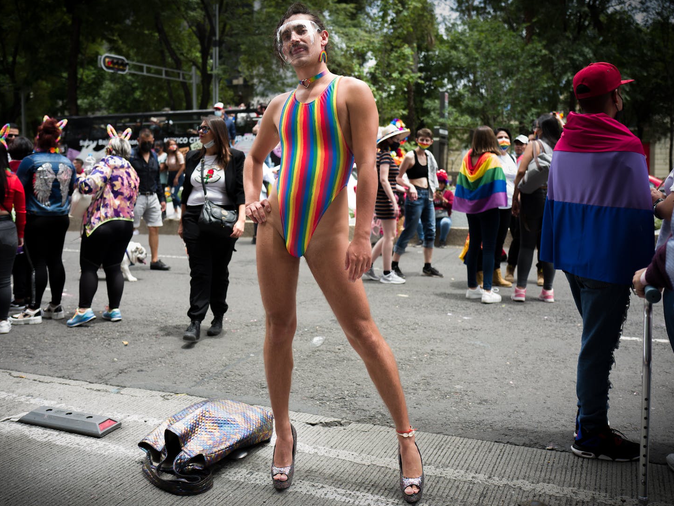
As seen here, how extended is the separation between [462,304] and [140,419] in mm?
4386

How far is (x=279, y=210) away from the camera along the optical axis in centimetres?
303

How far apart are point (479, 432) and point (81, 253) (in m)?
4.24

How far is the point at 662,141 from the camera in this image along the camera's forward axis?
43.4 metres

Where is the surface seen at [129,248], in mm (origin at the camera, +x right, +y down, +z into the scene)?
(-2786, -56, 9432)

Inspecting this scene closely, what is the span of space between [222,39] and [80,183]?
20.7 metres

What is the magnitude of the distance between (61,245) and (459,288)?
15.0 ft

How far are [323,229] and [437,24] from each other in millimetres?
28811

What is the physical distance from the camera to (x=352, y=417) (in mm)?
4130

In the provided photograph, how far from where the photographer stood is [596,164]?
347 cm

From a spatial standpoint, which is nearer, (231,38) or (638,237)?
(638,237)

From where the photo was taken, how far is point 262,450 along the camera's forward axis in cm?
364

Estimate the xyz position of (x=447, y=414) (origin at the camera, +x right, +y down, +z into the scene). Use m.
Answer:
(0.65, 0.95, 4.19)

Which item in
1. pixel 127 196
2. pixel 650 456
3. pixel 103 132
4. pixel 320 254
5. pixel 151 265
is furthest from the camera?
pixel 103 132

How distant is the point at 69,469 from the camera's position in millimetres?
3395

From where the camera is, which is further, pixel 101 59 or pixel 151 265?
pixel 101 59

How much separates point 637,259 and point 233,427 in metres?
2.09

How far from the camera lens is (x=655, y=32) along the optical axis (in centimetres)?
2746

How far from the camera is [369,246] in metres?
2.94

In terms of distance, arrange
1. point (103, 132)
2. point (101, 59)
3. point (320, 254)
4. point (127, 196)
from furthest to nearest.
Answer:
point (101, 59), point (103, 132), point (127, 196), point (320, 254)

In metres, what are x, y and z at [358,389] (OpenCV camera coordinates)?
(0.14, 0.89, 4.63)

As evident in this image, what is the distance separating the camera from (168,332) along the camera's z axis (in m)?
6.29

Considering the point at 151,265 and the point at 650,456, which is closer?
the point at 650,456
